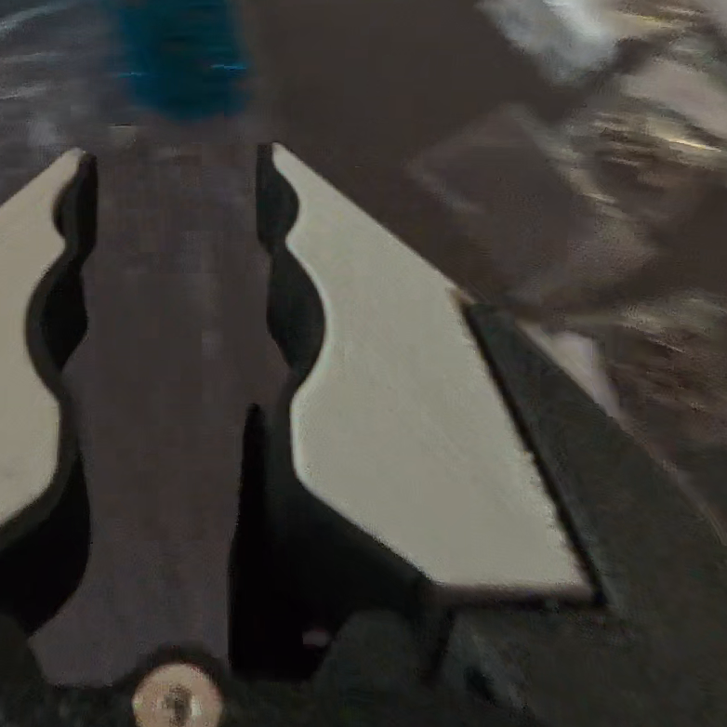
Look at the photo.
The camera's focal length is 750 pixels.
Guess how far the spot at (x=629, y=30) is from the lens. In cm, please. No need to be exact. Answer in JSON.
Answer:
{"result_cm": 24}
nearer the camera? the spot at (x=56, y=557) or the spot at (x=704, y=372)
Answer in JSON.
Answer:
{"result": "spot at (x=56, y=557)"}
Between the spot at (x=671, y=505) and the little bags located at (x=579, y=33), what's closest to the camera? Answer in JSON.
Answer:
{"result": "spot at (x=671, y=505)"}
